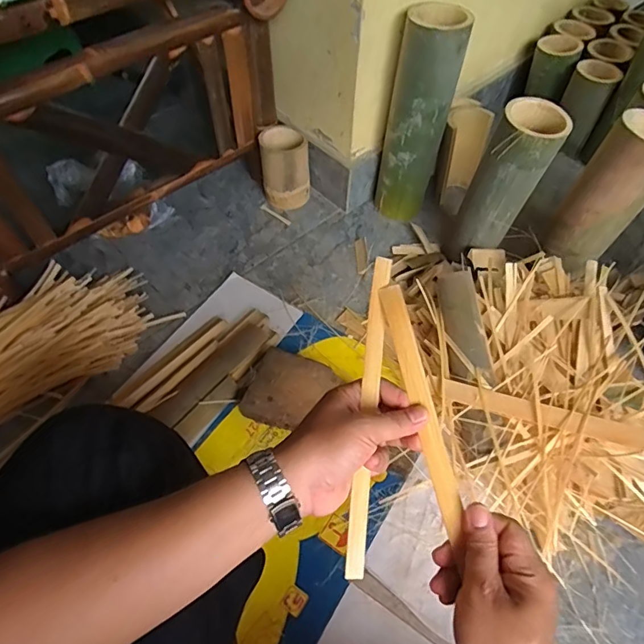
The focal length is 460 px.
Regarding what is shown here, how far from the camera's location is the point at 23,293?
0.686m

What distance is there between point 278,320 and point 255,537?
41.4cm

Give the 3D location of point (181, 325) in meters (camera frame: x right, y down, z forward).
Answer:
(-0.220, 0.006, 0.715)

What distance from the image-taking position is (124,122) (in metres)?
0.655

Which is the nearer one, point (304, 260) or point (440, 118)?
point (440, 118)

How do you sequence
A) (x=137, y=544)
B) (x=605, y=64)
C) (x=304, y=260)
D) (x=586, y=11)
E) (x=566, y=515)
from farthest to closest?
(x=586, y=11), (x=605, y=64), (x=304, y=260), (x=566, y=515), (x=137, y=544)

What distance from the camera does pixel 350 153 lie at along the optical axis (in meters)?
0.783

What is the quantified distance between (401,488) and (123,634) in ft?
1.191

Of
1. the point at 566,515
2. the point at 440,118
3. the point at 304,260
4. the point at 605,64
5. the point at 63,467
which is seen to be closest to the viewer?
the point at 63,467

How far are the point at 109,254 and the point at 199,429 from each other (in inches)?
15.60

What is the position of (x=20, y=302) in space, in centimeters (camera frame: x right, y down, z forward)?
(-44.1, -2.8, 66.9)

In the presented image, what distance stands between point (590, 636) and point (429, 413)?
351 millimetres

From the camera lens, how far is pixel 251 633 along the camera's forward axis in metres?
0.497

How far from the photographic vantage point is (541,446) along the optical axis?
0.555 metres

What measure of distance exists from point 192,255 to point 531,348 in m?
0.565

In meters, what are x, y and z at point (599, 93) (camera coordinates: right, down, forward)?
(0.539, -0.443, 0.885)

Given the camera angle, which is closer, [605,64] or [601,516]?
[601,516]

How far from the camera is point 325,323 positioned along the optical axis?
0.726 m

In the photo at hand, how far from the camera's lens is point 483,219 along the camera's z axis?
0.686 m

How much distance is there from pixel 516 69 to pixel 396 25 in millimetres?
496

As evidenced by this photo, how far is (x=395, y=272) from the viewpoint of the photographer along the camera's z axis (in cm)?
78.6

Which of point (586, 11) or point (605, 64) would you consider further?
point (586, 11)

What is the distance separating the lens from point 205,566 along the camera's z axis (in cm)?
32.0
